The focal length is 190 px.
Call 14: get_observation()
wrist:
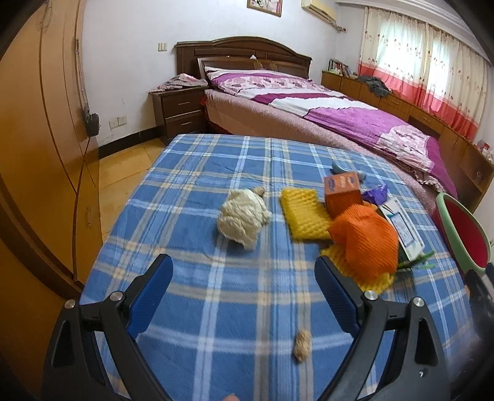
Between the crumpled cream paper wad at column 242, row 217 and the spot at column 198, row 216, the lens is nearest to the crumpled cream paper wad at column 242, row 217.
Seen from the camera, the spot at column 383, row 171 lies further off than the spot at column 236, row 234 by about seven inches.
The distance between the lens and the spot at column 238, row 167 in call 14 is thirteen inches.
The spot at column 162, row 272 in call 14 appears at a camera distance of four inches.
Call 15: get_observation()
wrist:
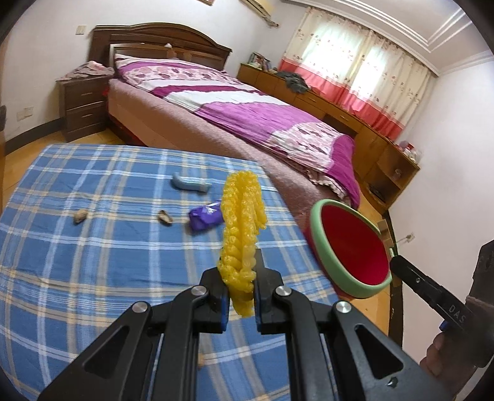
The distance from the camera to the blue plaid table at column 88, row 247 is seven inches.
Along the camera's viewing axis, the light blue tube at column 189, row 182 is thirteen inches out.
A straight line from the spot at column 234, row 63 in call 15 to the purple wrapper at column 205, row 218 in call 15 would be one hundred thirty-five inches long.
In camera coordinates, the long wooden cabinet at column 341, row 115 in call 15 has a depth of ninety-nine inches.
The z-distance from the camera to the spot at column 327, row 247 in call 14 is eight inches.
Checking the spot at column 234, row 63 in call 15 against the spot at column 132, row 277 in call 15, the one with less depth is the spot at column 132, row 277 in call 15.
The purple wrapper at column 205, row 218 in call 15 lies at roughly eleven inches from the camera.
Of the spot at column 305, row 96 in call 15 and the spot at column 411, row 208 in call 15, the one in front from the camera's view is the spot at column 411, row 208 in call 15.
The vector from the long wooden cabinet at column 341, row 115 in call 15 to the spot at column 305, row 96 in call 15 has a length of twenty-five inches.
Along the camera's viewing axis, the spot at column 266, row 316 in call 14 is six inches out.
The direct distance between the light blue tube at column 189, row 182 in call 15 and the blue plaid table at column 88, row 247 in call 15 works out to eight inches.
